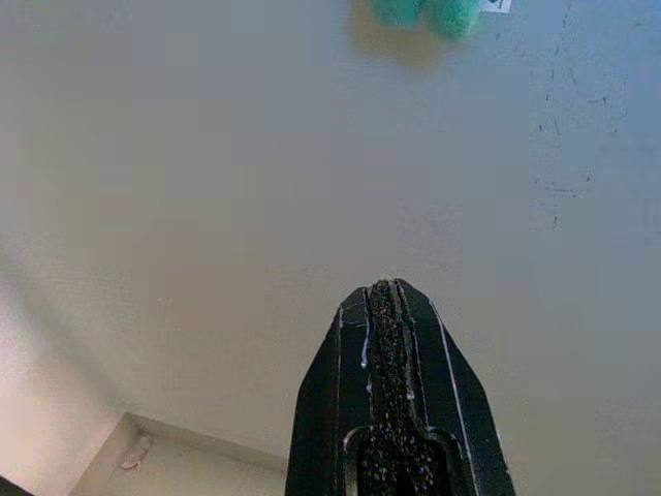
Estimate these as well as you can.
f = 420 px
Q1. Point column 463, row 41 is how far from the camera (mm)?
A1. 230 mm, roughly.

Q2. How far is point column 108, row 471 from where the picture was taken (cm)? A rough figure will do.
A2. Estimated at 89 cm.

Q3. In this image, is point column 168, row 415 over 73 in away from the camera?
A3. no

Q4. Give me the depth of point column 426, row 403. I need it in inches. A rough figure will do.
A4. Depth: 3 in.

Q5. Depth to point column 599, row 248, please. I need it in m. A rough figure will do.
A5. Looks like 0.29 m.

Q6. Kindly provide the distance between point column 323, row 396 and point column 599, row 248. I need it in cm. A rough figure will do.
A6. The distance is about 28 cm.

